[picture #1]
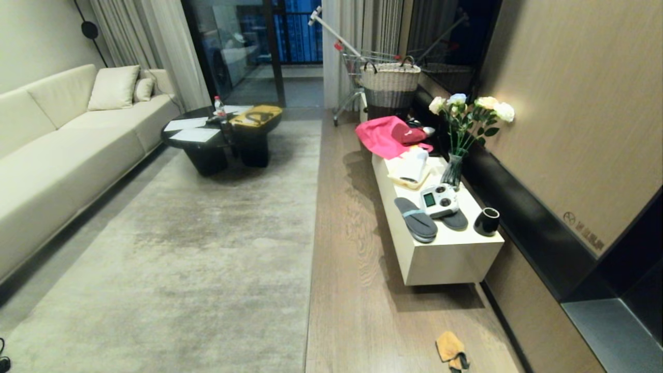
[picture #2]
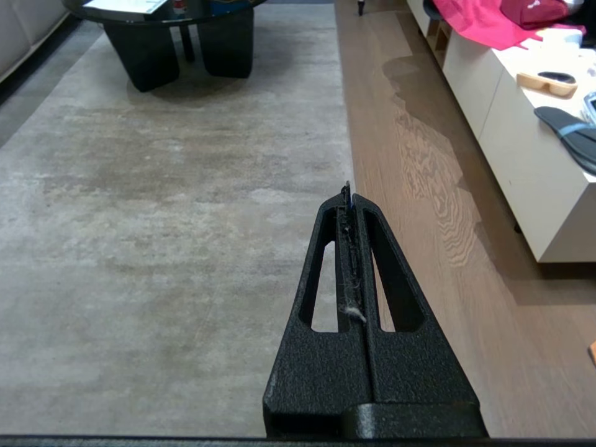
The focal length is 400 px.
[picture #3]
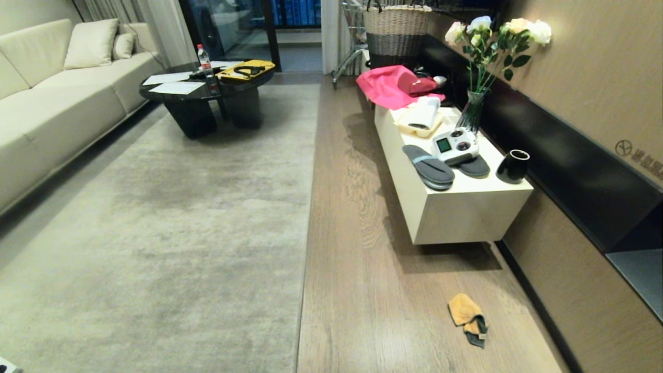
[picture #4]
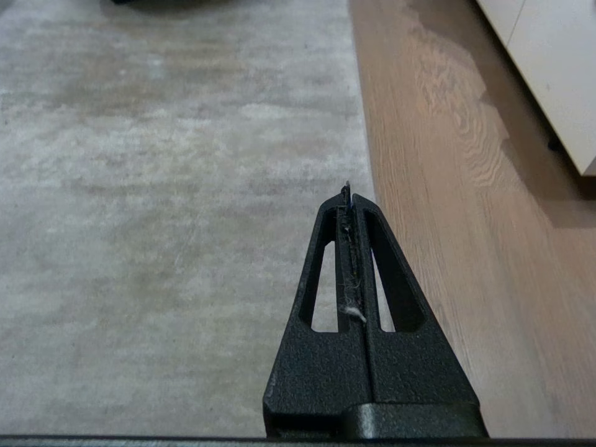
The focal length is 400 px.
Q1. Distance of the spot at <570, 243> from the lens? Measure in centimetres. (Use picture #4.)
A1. about 91.3 cm

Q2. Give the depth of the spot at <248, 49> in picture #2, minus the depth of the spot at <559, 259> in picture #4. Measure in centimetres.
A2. 106.2 cm

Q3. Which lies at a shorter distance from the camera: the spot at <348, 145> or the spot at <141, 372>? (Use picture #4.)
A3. the spot at <141, 372>

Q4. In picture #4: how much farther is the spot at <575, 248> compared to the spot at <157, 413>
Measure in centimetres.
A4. about 18.1 cm

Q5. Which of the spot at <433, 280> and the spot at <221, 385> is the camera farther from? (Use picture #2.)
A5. the spot at <433, 280>

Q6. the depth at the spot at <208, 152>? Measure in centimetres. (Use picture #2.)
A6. about 162.6 cm

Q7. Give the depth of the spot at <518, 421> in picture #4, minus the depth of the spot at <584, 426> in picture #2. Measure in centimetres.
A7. -19.8 cm

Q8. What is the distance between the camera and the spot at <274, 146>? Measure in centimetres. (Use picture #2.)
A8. about 163.8 cm

